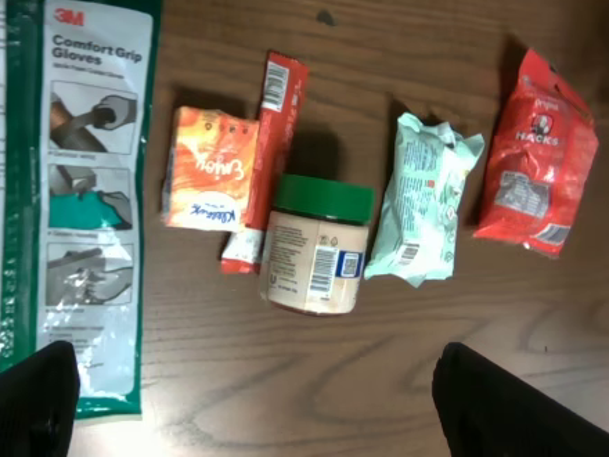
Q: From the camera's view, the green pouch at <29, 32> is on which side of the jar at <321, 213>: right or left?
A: left
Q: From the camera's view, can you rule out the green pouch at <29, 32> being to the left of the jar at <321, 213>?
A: no
